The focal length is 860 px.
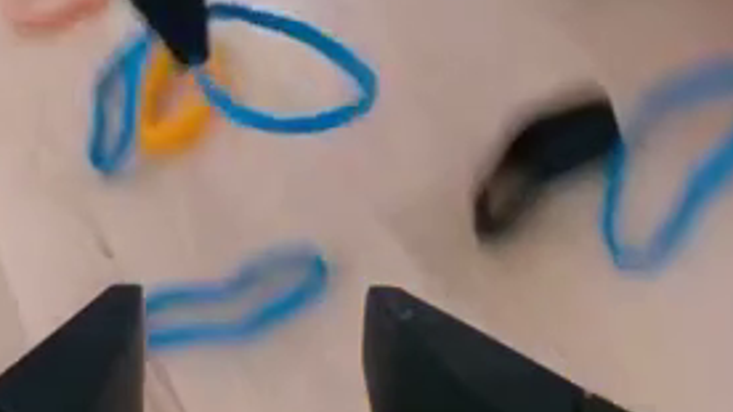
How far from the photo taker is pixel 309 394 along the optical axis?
0.288m

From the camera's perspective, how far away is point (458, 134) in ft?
1.058

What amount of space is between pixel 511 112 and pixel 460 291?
2.76 inches

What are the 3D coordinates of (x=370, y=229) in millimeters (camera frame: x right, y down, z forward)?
(0, 8, 312)

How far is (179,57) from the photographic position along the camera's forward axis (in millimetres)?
266

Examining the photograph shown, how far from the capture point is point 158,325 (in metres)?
0.315

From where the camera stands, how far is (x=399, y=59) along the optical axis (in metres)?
0.347

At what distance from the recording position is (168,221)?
337 millimetres

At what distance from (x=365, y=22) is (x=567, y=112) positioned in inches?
4.08

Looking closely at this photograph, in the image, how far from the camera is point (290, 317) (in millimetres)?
303

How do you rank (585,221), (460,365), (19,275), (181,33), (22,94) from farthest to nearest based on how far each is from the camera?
(22,94)
(19,275)
(585,221)
(181,33)
(460,365)

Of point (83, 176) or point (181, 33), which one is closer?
point (181, 33)

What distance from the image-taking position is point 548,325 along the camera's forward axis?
28.0 cm

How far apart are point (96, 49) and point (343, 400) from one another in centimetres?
21.8

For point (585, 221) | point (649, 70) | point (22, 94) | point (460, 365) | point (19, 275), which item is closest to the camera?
point (460, 365)

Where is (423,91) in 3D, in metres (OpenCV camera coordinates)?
(0.020, -0.043, 0.336)

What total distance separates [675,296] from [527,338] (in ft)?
0.142

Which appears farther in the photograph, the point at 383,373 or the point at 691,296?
the point at 691,296

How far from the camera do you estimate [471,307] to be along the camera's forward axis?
28.9 centimetres

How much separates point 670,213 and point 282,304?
12.6 cm

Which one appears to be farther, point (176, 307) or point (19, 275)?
point (19, 275)

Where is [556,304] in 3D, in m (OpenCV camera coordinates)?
(0.056, 0.030, 0.283)

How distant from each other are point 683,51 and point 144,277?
0.679ft
